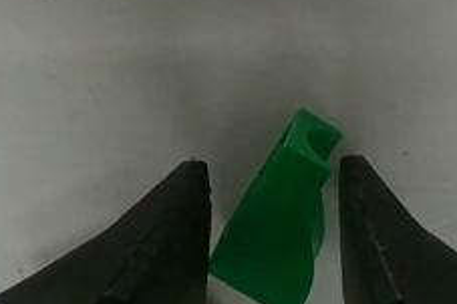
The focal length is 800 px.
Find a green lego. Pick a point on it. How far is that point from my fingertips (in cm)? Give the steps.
Where the fingertips would meet: at (273, 175), depth ≈ 14.9 cm
Green lego: at (264, 256), depth ≈ 14.4 cm
Forward = object depth − fingertip depth = 14.4 − 14.9 = -0.5 cm
Right of the fingertips ≈ -0.2 cm
Down from the fingertips ≈ 1.4 cm
Total distance = √(forward² + right² + down²) = √((-0.5)² + (-0.2)² + 1.4²) = 1.5 cm
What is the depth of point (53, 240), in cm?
16.8
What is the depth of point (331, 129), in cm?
14.6
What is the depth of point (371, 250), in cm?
9.7
